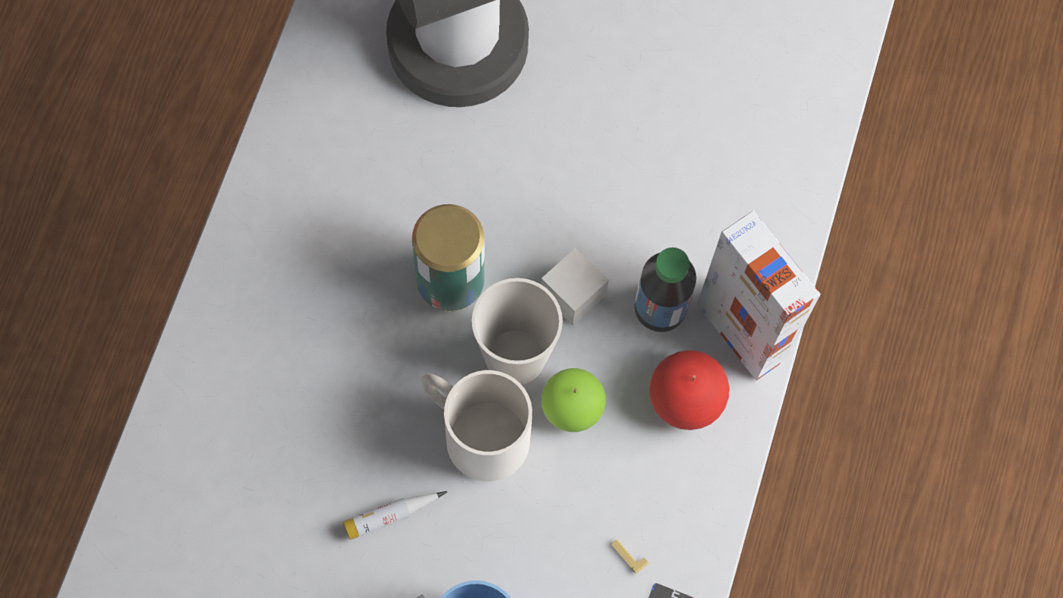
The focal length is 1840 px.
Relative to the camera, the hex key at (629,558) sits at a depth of 1.70 m.
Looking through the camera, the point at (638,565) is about 1.70 m away.
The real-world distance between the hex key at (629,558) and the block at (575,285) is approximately 0.26 m.
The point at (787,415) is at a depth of 2.73 m.
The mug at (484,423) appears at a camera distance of 1.74 m.
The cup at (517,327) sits 1.76 m from the camera.
